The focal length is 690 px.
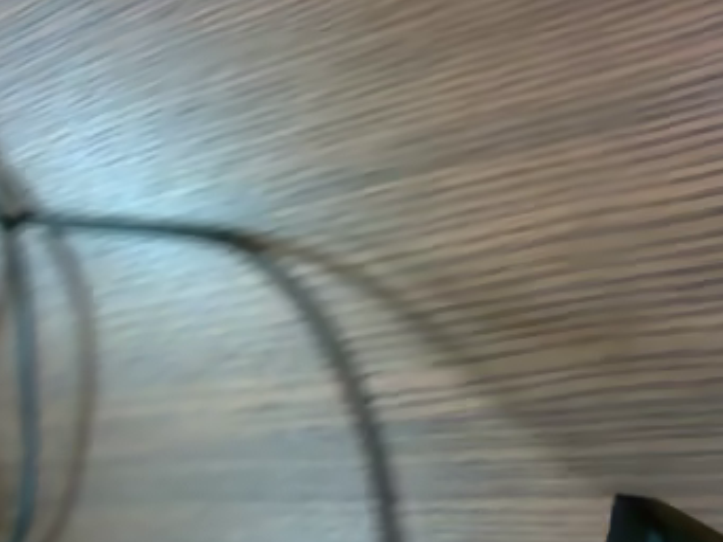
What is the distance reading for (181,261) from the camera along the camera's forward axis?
167mm

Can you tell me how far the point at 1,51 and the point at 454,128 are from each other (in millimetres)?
122

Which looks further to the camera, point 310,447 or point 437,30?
point 310,447

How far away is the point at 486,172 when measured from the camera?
0.140 metres

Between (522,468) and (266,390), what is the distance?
61 millimetres

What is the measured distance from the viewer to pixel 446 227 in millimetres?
145

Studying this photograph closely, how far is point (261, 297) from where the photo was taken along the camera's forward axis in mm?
161

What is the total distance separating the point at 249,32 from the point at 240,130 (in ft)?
0.070

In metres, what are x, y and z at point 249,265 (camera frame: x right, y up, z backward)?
(-0.027, 0.001, -0.161)

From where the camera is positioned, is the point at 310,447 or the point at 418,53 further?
the point at 310,447

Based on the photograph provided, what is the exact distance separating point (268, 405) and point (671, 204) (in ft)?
0.318

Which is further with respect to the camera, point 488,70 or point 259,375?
point 259,375

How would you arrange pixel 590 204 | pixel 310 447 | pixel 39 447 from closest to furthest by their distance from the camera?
pixel 590 204 < pixel 310 447 < pixel 39 447

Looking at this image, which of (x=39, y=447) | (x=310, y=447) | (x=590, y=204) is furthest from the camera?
(x=39, y=447)

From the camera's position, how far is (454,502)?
0.507 ft

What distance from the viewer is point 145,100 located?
162 millimetres

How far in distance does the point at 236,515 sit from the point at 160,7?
0.416ft

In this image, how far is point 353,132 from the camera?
147 mm

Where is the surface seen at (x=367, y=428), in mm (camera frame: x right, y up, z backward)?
(1, -36, -158)

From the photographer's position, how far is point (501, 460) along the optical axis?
15.0cm

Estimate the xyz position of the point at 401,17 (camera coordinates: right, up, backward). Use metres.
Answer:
(0.008, 0.051, -0.140)

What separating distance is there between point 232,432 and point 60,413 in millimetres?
56

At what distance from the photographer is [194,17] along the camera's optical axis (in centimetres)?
15.4
